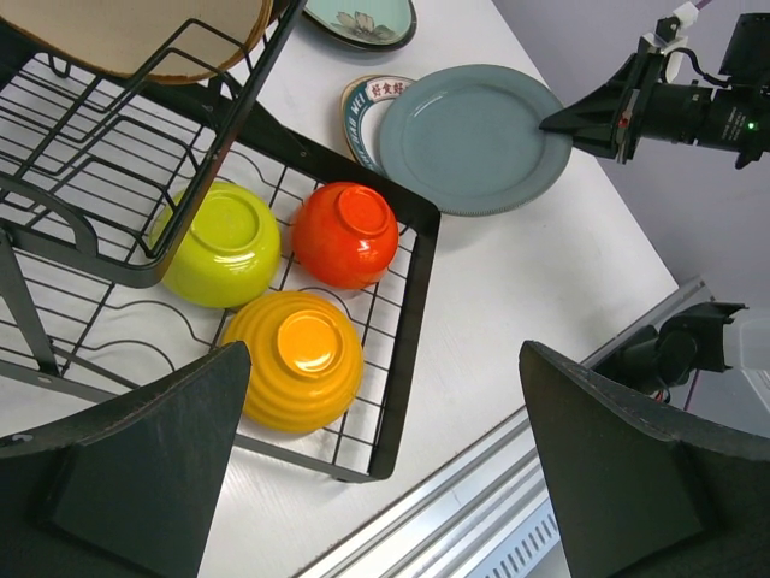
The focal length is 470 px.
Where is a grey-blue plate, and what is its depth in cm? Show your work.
Location: (463, 143)
Edge pixels: (379, 140), (570, 140)
Span in pixels = 570 − 379 = 191 px
True span ≈ 21.9 cm
Depth = focal length × true span ÷ span in pixels = 470 × 21.9 ÷ 191 = 53.9 cm
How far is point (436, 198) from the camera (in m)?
0.523
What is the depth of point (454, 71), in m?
0.587
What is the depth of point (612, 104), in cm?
50.2
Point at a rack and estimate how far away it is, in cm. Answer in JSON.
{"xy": [100, 149], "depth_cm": 41.8}
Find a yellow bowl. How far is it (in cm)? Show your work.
Location: (301, 340)
Edge pixels: (277, 293), (317, 428)
Span in pixels = √((317 − 277)² + (428 − 293)²) = 141 px
True span ≈ 11.9 cm
Depth = focal length × true span ÷ span in pixels = 470 × 11.9 ÷ 141 = 39.7 cm
